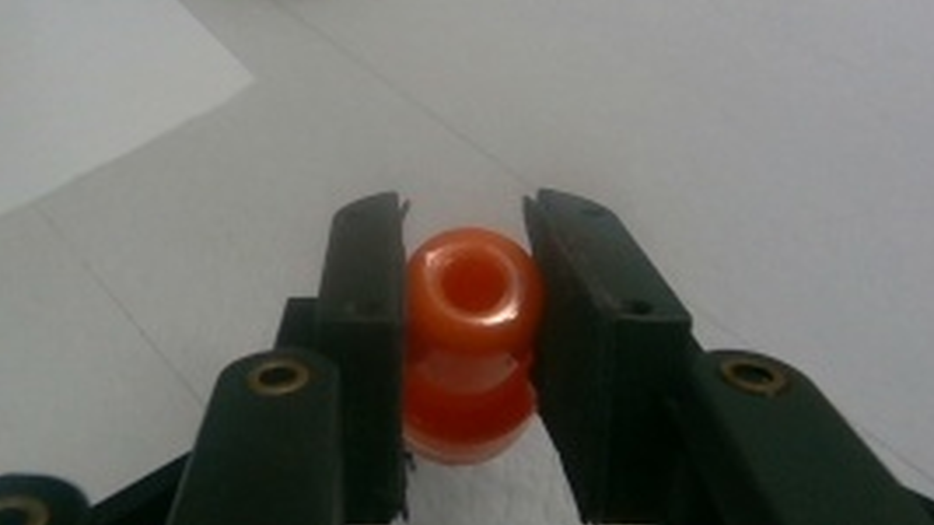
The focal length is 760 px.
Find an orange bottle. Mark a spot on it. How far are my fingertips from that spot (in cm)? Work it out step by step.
Where the fingertips would meet: pixel (461, 257), depth ≈ 11.2 cm
Orange bottle: pixel (470, 274), depth ≈ 9.2 cm
Ahead = object depth − fingertip depth = 9.2 − 11.2 = -2.0 cm
Right of the fingertips ≈ 0.0 cm
Down from the fingertips ≈ 0.1 cm
Straight-line distance = √(ahead² + right² + down²) = √((-2.0)² + 0.0² + 0.1²) = 2.0 cm
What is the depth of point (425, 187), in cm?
18.6
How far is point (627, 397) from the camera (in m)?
0.074
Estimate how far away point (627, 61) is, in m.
0.220
